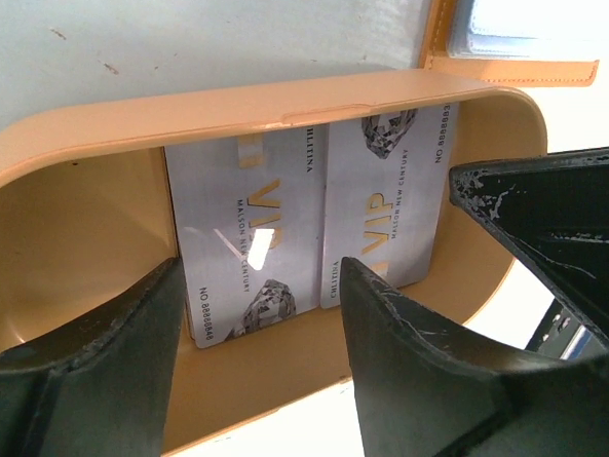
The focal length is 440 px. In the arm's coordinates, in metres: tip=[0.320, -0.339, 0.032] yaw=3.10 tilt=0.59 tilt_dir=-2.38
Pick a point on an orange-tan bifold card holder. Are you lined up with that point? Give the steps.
Orange-tan bifold card holder: pixel (512, 72)
Spot straight below the gripper: (254, 255)
Offset right in the picture ≈ 0.123 m
Offset up in the picture ≈ 0.052 m
Picture right, in the arm's axes = (cos(yaw), sin(yaw)) = (cos(3.10), sin(3.10)) = (-0.999, 0.042)
Picture up, in the arm's axes = (-sin(yaw), cos(yaw)) = (-0.042, -0.999)
Move = offset right × picture right + offset up × picture up = 0.123 × (-0.999, 0.042) + 0.052 × (-0.042, -0.999) = (-0.125, -0.047) m
New position = tip + move = (0.320, -0.339) + (-0.125, -0.047) = (0.195, -0.386) m
Length of the move = √((-0.125)² + (-0.047)²) = 0.134 m
Lined up (within 0.02 m)? 0.134 ≥ 0.02, so no
